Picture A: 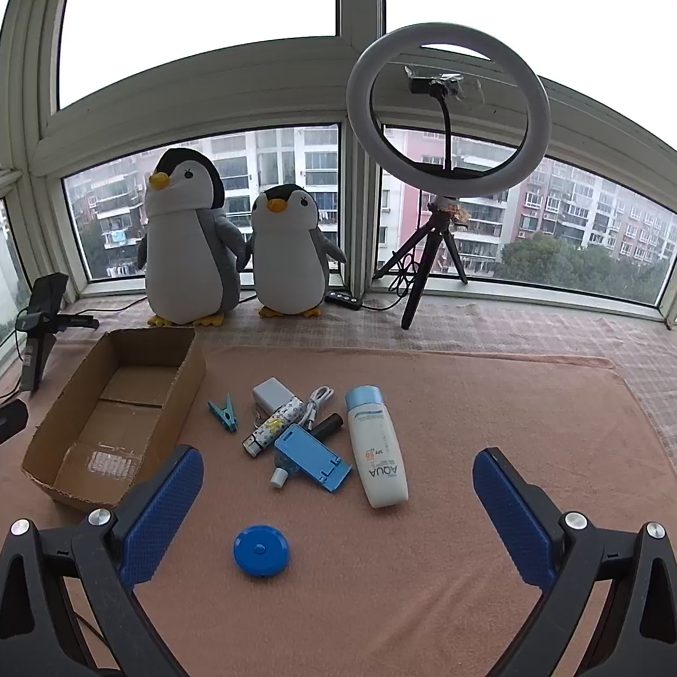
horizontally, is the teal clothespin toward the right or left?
left
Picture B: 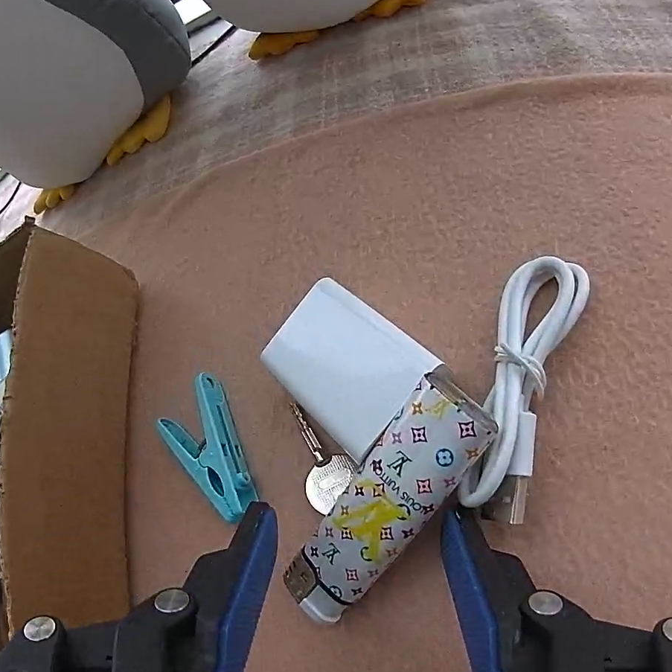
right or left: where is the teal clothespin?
left
